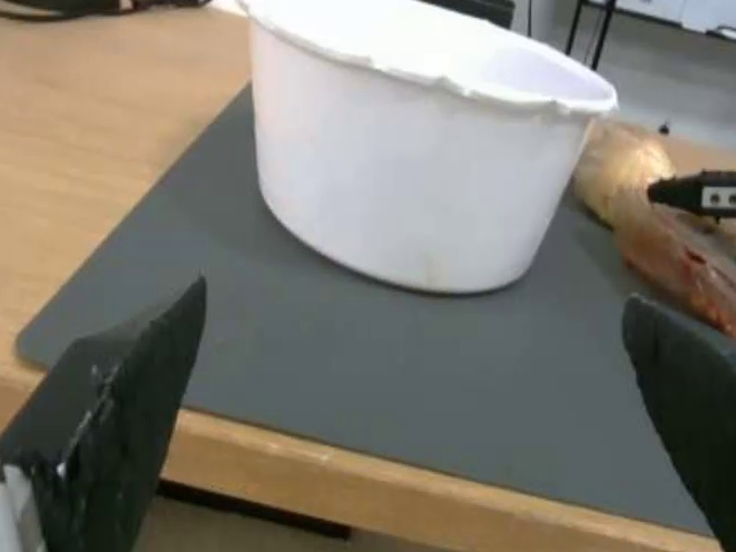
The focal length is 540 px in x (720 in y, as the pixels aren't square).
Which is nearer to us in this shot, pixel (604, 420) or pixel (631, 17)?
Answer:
pixel (604, 420)
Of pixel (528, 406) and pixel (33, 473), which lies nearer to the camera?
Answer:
pixel (33, 473)
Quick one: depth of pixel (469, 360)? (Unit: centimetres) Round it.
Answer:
27
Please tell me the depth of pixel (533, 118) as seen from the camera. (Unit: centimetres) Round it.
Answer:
27
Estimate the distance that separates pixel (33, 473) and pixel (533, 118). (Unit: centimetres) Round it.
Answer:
24
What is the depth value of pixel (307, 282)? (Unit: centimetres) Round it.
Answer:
30
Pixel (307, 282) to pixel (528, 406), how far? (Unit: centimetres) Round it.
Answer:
12
